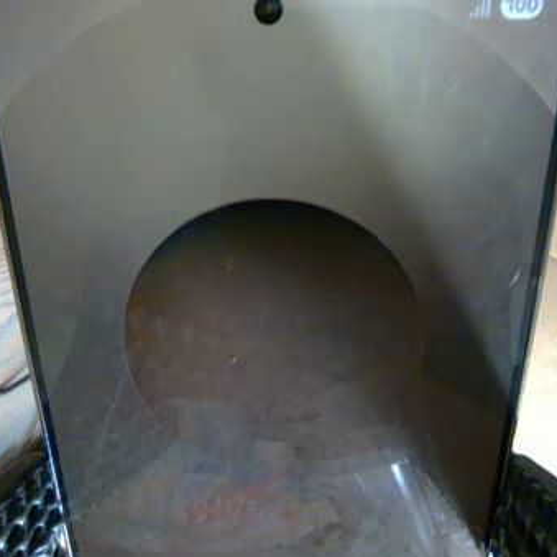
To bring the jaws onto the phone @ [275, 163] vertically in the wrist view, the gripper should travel 5.6 centimeters up.
